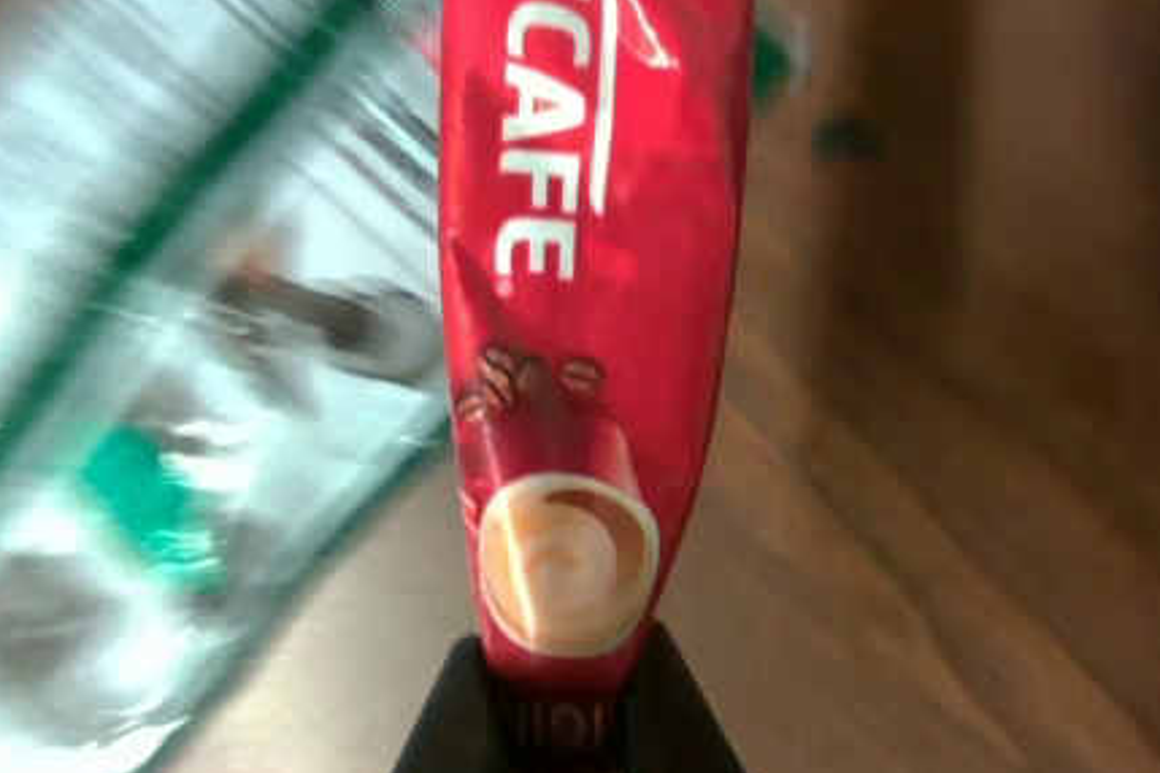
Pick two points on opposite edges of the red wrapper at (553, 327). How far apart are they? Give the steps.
Real size ≈ 2.6 cm
Opposite edges: (447, 327), (726, 327)
Size in the image = 726 − 447 = 279 px
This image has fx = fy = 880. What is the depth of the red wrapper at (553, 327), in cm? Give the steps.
Depth = focal length × real size / size in the image = 880 × 2.6 / 279 = 8.2 cm
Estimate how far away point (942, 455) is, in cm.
18.2
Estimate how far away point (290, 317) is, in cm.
17.9
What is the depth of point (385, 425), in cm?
18.3
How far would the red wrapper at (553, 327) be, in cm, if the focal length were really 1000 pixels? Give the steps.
Depth = focal length × real size / size in the image = 1000 × 2.6 / 279 = 9.3 cm
